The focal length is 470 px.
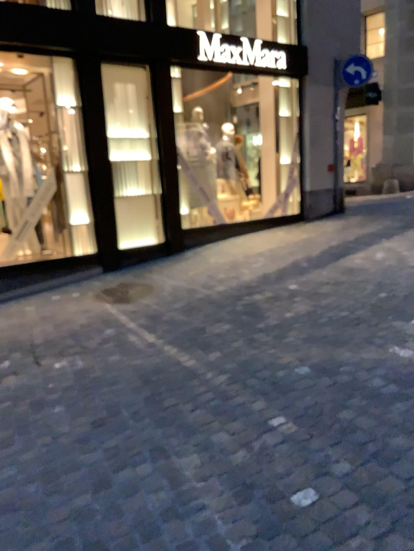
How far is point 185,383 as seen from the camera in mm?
2938

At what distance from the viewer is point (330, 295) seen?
4180mm

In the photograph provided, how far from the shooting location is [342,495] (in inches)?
70.2

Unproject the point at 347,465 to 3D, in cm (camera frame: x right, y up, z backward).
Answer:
(59, -82, -195)

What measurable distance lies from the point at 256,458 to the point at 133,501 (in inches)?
22.1

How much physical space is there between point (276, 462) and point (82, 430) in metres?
1.11

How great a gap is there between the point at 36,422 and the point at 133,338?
127 centimetres

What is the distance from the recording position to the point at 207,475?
6.63 feet

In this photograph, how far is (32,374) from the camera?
342 centimetres

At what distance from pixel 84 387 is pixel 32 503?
1.10m

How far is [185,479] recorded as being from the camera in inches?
79.3

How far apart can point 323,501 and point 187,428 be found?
0.84m

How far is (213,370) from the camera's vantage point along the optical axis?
306cm

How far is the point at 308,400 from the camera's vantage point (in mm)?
2490

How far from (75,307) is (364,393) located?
10.7 ft

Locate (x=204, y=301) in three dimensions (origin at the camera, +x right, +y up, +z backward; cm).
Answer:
(-1, -31, -458)

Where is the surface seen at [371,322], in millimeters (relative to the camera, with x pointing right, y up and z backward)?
(1199, -389, -3389)

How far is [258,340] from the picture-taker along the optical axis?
343 centimetres
